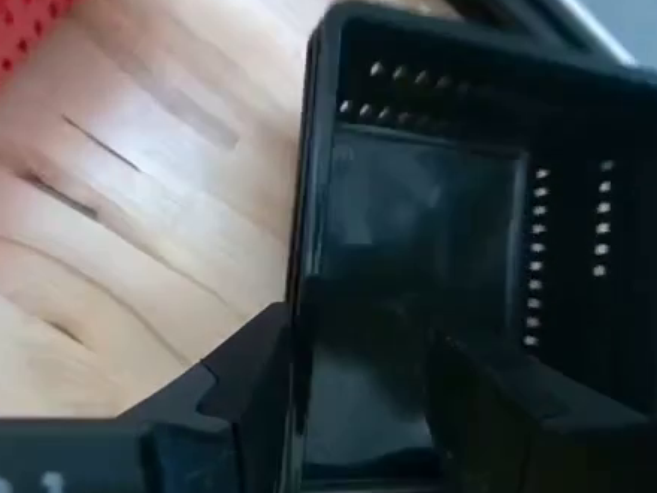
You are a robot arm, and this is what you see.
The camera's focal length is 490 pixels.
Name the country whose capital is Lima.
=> Lima is the capital of Peru.
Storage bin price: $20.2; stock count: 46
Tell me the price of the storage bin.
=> The storage bin costs $20.2.
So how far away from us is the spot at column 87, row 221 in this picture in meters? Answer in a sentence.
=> The depth is 0.155 m.
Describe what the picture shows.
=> A blurry close-up shows dark gripper fingers at the edge of a black basket with small holes in its sides, resting on pale wood with a bit of a red perforated object in the corner.
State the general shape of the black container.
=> Rectangular with rounded corners
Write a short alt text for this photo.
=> A robot gripper reaches over an empty-looking black plastic basket on a light wooden surface.
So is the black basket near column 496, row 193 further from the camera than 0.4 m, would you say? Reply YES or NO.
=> NO.
